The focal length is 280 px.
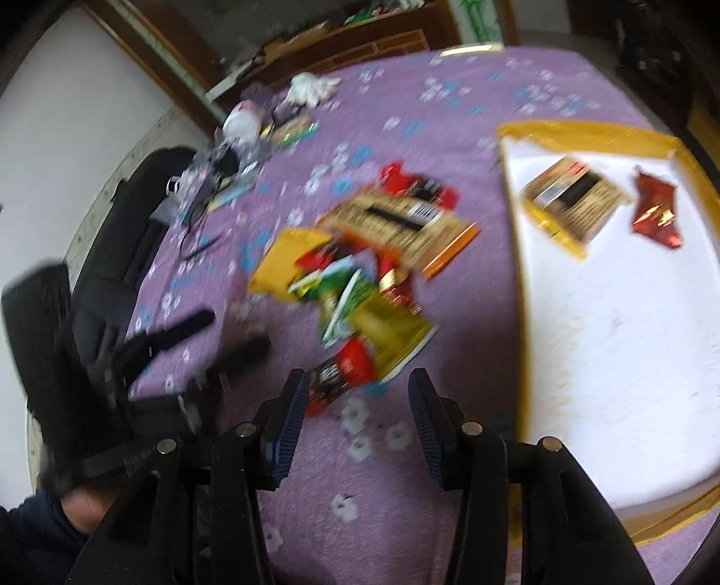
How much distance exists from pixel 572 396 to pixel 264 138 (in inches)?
21.79

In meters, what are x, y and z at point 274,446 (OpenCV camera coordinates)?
(-0.025, 0.042, 0.071)

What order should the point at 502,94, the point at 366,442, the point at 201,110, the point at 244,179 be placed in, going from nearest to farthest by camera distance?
the point at 366,442
the point at 502,94
the point at 244,179
the point at 201,110

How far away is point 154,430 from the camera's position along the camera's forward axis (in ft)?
0.300

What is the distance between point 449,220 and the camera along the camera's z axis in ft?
0.667

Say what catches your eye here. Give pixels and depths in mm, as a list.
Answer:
- yellow-rimmed tray (523, 253): 181 mm

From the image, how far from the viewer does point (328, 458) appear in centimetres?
18.1

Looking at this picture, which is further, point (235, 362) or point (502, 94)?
point (502, 94)

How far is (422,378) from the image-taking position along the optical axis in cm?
10.6

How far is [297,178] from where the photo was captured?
338 millimetres

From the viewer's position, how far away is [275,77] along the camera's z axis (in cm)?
92.4

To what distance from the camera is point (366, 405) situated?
18.9 centimetres

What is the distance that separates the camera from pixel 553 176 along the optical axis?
174mm

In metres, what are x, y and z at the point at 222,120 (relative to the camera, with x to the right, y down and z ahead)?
(-0.890, -1.189, 1.348)

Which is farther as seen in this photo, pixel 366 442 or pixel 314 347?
pixel 314 347

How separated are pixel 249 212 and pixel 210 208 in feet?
0.430

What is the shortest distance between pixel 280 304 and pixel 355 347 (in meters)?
0.106

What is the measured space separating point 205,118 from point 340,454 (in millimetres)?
1913
